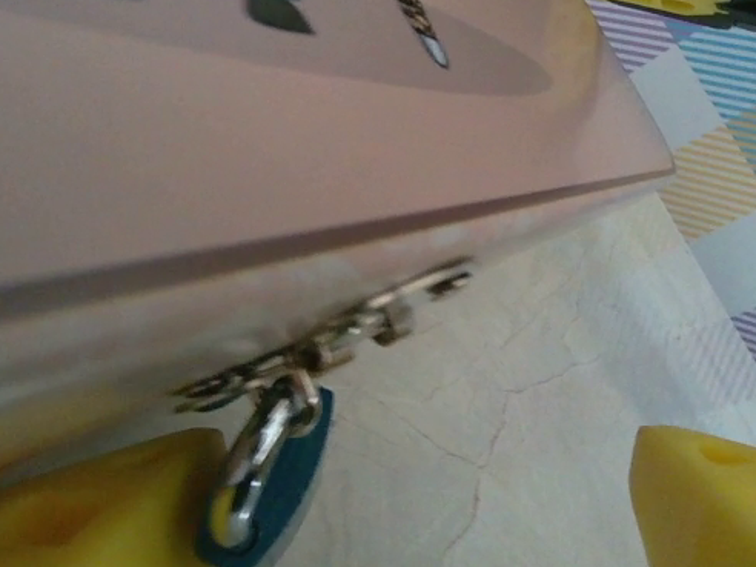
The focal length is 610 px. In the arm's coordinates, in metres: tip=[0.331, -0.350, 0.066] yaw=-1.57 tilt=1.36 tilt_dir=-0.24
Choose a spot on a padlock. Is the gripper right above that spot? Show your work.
Padlock: pixel (277, 529)
Spot straight below the gripper: (249, 531)
Gap right in the picture ≈ -0.020 m (measured parallel to the ground, though from here the point appears right of the landing spot)
Gap up in the picture ≈ -0.014 m
Picture right, in the arm's axes = (cos(yaw), sin(yaw)) = (cos(-1.57), sin(-1.57)) = (0.001, -1.000)
Picture up, in the arm's axes = (-sin(yaw), cos(yaw)) = (1.000, 0.001)
Move = gap right × picture right + gap up × picture up = -0.020 × (0.001, -1.000) + (-0.014) × (1.000, 0.001) = (-0.014, 0.020) m
Target = tip + move = (0.331, -0.350) + (-0.014, 0.020) = (0.317, -0.330) m
Length of the move = √((-0.014)² + 0.020²) = 0.024 m
Lined up (within 0.02 m)? 0.024 ≥ 0.02, so no
